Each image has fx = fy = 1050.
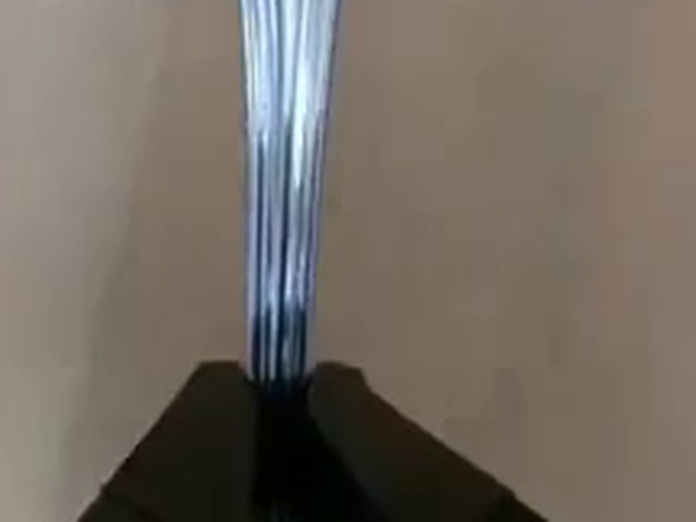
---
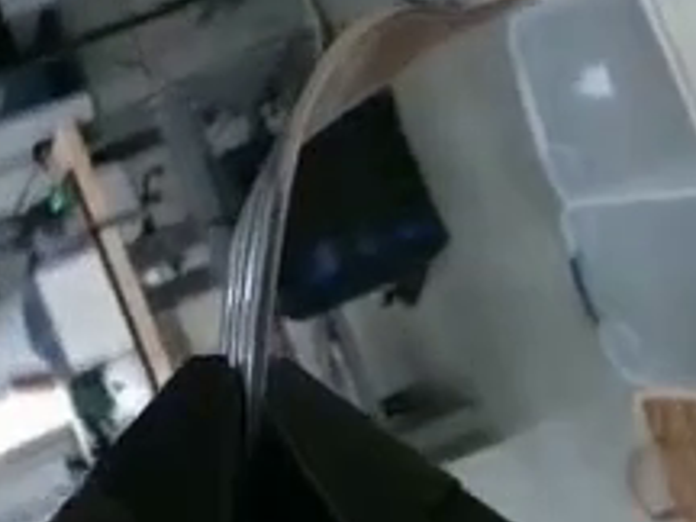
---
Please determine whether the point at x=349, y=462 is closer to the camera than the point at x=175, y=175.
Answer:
Yes.
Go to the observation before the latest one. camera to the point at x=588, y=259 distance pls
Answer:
12.8 cm.
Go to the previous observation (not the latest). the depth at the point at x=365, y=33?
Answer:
12.0 cm.
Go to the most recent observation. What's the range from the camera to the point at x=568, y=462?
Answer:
283.9 cm.
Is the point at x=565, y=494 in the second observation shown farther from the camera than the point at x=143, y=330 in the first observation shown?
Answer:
Yes.
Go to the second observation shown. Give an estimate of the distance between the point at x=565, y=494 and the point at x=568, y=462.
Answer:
13.3 cm.
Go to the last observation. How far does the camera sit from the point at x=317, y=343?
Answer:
290.0 cm.
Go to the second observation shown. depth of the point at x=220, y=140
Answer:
289.5 cm.
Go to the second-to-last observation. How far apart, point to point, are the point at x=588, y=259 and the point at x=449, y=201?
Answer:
1.7 cm.
